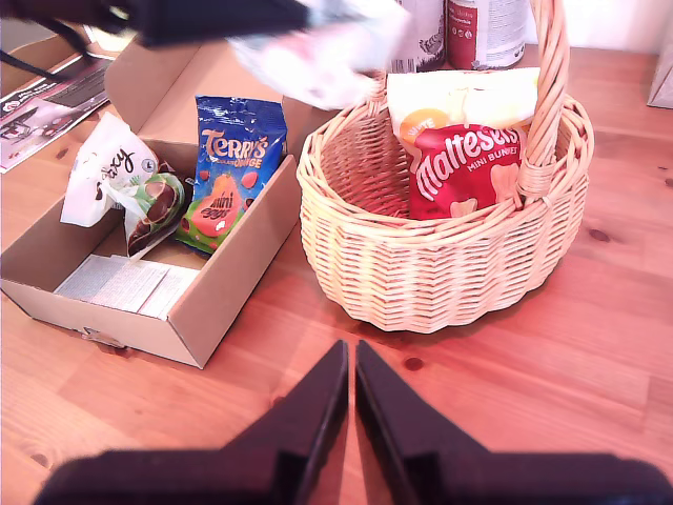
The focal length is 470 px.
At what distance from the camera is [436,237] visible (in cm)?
28.0

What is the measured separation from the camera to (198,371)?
383mm

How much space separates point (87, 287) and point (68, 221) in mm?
65

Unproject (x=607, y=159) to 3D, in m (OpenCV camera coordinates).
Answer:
(0.267, -0.097, 0.484)

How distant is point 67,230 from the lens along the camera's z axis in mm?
463

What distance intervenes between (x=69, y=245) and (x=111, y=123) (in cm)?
12.6

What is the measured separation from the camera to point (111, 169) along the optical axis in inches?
18.07

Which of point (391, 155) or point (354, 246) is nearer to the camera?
point (354, 246)

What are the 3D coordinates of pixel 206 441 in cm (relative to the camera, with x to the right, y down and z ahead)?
(-9.8, 13.3, 34.2)

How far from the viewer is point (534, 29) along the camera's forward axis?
0.655 m

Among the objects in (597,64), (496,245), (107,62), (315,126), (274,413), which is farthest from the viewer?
(107,62)

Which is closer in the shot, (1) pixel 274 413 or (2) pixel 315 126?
(1) pixel 274 413

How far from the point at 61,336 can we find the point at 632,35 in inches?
29.10

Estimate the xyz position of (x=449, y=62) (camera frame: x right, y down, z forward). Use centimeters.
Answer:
(14.7, -26.6, 66.1)

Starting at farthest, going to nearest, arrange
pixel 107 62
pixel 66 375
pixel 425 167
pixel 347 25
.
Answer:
pixel 107 62
pixel 66 375
pixel 425 167
pixel 347 25

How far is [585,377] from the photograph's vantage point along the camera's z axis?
334mm

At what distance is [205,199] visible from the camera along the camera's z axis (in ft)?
1.508

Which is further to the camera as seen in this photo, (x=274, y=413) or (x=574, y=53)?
(x=574, y=53)

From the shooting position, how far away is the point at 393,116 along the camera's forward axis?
0.383 m

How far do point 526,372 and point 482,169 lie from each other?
14.8 centimetres

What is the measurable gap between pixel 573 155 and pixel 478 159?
0.194 feet

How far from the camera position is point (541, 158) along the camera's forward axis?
0.267m

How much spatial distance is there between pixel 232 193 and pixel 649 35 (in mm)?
558
